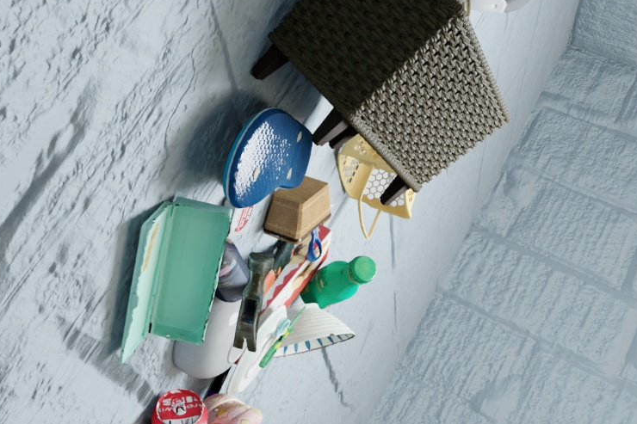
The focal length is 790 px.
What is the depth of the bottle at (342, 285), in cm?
134.1
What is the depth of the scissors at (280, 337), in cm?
119.9
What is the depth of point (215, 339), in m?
1.047
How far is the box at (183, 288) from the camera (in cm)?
87.5
